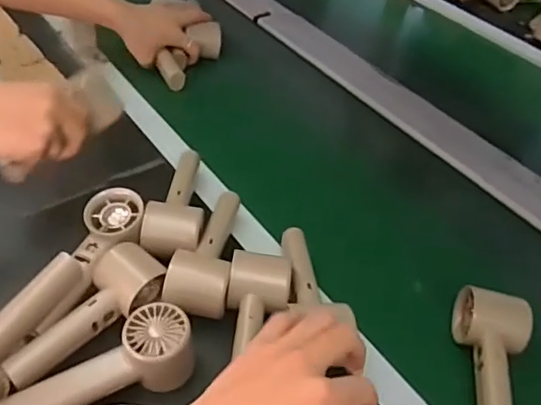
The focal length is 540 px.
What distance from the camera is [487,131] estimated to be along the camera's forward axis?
1.241 m

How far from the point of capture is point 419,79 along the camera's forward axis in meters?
1.305

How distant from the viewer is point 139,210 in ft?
1.746

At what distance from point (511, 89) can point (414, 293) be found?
2.196 ft

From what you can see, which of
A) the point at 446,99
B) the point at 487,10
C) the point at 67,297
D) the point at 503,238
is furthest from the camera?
the point at 446,99

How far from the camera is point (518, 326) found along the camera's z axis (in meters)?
0.511

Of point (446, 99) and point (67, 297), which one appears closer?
point (67, 297)

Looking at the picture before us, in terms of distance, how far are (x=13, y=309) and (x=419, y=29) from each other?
108.6 cm

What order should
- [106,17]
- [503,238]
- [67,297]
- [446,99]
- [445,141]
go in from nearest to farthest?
[67,297] → [503,238] → [106,17] → [445,141] → [446,99]

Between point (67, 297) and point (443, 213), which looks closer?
point (67, 297)

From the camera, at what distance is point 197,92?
0.838 metres

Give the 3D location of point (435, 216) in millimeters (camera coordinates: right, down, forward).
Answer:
(223, 19, 741)

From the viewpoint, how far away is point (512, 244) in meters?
0.684

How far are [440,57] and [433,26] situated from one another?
0.233 feet

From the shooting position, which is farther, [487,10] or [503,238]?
[487,10]

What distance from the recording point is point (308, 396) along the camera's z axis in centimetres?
33.0

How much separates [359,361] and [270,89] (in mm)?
554

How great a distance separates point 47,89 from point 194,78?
13.37 inches

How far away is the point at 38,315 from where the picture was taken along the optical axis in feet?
1.501

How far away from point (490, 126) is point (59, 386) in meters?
1.087

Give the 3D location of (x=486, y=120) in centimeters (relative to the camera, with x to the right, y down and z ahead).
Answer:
(48.4, -18.3, 123.4)

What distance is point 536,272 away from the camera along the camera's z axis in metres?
0.655

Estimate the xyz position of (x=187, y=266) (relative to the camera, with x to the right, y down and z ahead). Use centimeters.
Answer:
(-7.5, 5.9, 48.9)
